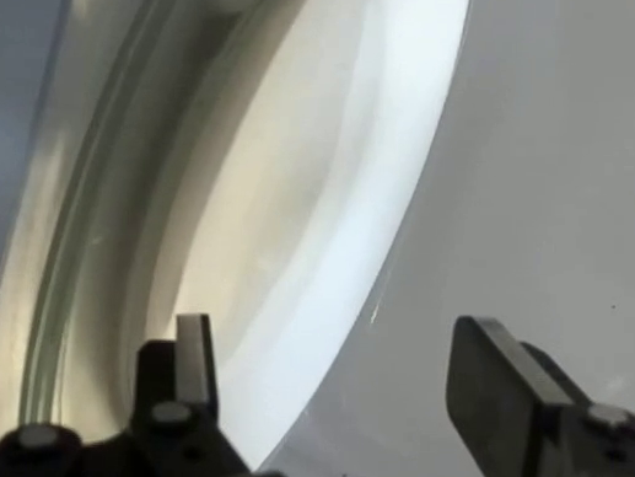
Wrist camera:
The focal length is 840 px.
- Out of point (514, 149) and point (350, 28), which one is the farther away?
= point (514, 149)
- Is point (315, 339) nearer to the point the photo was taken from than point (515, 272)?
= yes
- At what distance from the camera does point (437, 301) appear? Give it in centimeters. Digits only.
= 41.3
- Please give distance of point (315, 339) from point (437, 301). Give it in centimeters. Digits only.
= 12.1
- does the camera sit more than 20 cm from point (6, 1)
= no
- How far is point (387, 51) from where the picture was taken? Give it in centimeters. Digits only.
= 27.7
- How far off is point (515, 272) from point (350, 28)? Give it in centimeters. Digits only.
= 18.6
